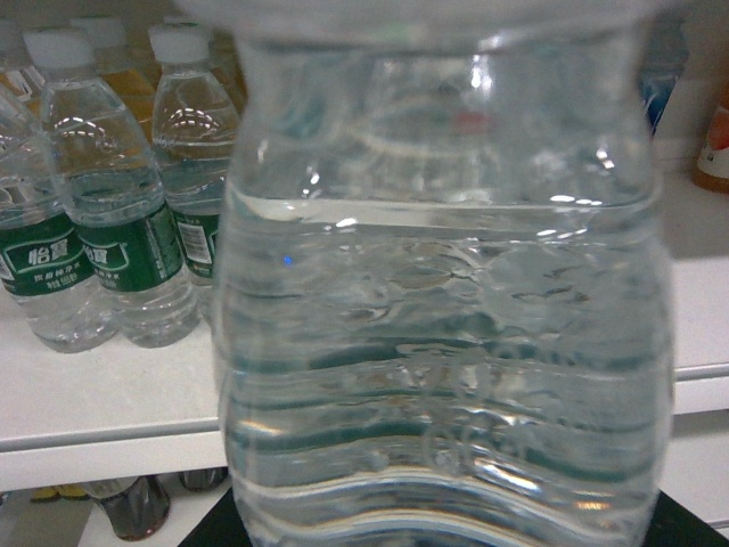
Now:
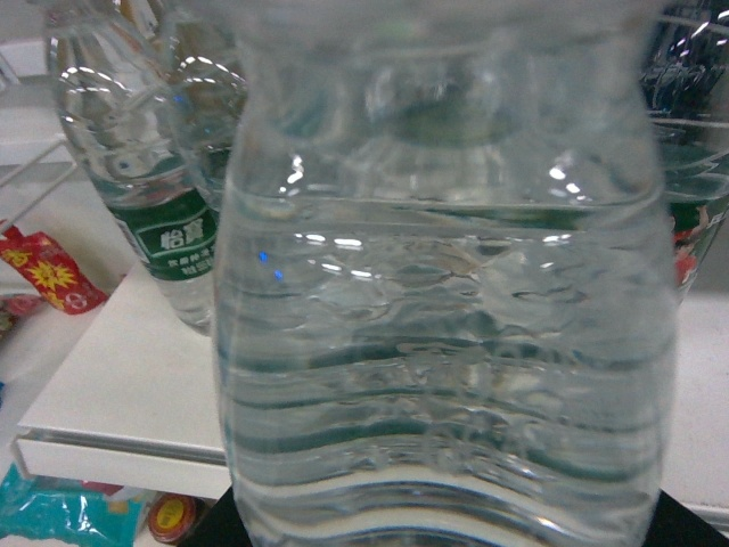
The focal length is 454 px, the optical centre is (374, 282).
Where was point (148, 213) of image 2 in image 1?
[18, 233]
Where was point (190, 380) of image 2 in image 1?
[50, 387]
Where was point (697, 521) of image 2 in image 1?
on the gripper
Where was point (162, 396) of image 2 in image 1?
[21, 404]
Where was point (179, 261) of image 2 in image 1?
[44, 276]
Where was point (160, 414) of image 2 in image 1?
[19, 417]
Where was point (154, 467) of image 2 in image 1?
[14, 463]
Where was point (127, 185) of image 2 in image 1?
[0, 209]
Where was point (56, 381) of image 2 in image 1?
out of view
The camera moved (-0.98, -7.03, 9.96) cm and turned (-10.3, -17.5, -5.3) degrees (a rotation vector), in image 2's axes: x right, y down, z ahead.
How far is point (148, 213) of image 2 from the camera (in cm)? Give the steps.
In image 1: (18, 233)
Lens distortion: small
Without the rotation = (18, 233) rotated by (10.3, 17.5, 5.3) degrees = (203, 139)
Parallax in y = 139 - 213 = -74 px
Pixels from centre = 139 - 282 = -143 px
Depth = (focal length × move down - pixels from centre × move ahead) / parallax = (454 × (-7.03) - (-143) × 9.96) / (-74) = (-3191.62 - (-1424.28)) / (-74) = -1767.34 / (-74) = 23.9 cm
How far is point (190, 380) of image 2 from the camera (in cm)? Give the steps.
In image 1: (50, 387)
Lens distortion: small
Without the rotation = (50, 387) rotated by (10.3, 17.5, 5.3) degrees = (227, 275)
Parallax in y = 275 - 380 = -105 px
Pixels from centre = 275 - 282 = -7 px
Depth = (focal length × move down - pixels from centre × move ahead) / parallax = (454 × (-7.03) - (-7) × 9.96) / (-105) = (-3191.62 - (-69.72)) / (-105) = -3121.9 / (-105) = 29.7 cm
